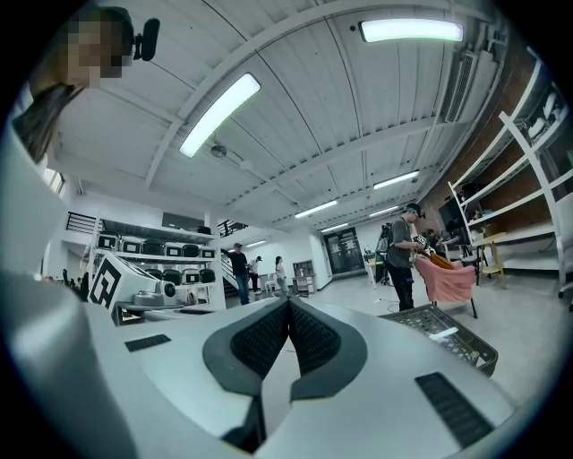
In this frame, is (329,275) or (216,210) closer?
(216,210)

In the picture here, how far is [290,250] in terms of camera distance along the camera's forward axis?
17.406 feet

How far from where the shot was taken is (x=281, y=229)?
5287 mm

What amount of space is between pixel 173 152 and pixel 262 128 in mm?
1490

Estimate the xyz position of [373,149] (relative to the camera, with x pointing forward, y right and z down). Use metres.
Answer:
(2.226, 1.724, -1.626)

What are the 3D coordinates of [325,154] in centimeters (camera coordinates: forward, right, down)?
(223.1, 67.5, -136.9)

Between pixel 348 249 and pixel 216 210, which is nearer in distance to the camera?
pixel 216 210

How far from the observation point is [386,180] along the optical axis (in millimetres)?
2756

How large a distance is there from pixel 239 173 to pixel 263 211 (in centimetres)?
180.6

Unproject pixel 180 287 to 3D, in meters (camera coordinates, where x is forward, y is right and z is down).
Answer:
(1.710, -1.707, 0.909)

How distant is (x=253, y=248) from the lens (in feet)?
19.071

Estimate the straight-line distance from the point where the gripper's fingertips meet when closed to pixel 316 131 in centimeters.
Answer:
238.9

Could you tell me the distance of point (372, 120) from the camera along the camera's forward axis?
160.9 centimetres

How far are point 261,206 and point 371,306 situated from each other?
12.175 feet

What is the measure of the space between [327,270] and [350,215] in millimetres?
2539

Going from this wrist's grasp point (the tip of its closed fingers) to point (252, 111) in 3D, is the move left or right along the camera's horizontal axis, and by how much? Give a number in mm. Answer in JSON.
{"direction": "left", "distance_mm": 464}

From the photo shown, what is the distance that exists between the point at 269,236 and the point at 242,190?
2958mm

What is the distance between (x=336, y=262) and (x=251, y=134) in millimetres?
5362

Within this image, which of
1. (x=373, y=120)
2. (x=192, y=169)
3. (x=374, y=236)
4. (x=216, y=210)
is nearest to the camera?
(x=373, y=120)

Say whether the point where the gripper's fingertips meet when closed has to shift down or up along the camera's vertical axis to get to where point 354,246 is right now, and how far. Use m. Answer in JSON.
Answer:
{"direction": "down", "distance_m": 0.628}

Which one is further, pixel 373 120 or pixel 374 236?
pixel 374 236

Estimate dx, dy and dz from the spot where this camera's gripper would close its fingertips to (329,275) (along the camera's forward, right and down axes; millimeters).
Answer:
(5393, 1790, 1912)

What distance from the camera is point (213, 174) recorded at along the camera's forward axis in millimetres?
2310

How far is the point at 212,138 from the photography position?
5.318 feet

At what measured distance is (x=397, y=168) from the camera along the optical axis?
110.53 inches

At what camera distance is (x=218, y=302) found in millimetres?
2313

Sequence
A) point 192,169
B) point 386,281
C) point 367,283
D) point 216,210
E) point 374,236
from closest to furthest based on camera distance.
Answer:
1. point 192,169
2. point 216,210
3. point 386,281
4. point 367,283
5. point 374,236
